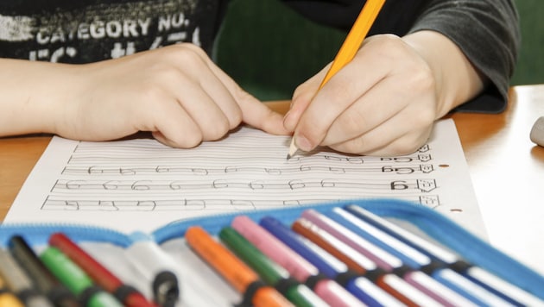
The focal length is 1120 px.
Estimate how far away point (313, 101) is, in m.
0.541
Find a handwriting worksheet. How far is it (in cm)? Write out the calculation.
Pixel: (232, 178)
Edges: (22, 189), (467, 175)
Size in pixels = sqrt((467 - 22)^2 + (189 - 175)^2) = 445 px
Actual size: about 21.2 cm
Depth = focal length * actual size / size in pixels = 1120 * 21.2 / 445 = 53.4 cm
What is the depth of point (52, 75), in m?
0.597
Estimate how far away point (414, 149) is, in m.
0.563
